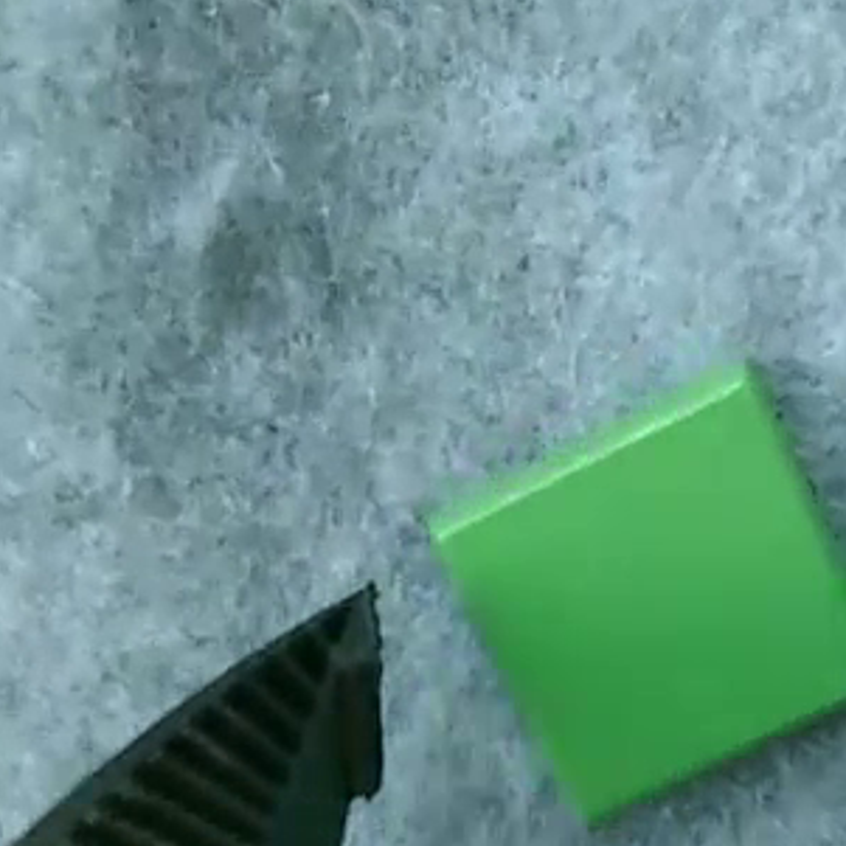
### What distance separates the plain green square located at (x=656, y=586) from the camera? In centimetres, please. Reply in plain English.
From where the picture was taken, the plain green square located at (x=656, y=586) is about 12.6 cm away.

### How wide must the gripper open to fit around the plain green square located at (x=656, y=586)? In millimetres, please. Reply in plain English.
The span of the plain green square located at (x=656, y=586) from edge to edge is 35 mm.

